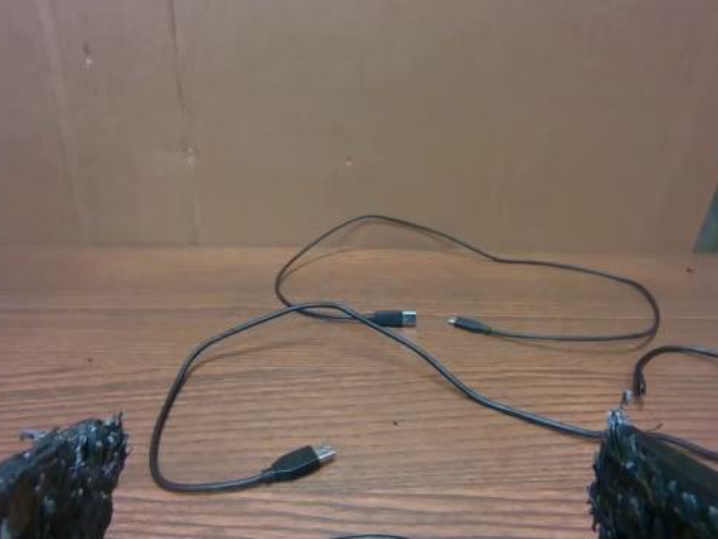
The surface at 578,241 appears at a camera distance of six hundred thirty-seven millimetres.
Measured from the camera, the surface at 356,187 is six hundred two millimetres away.
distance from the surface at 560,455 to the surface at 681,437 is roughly ninety-six millimetres
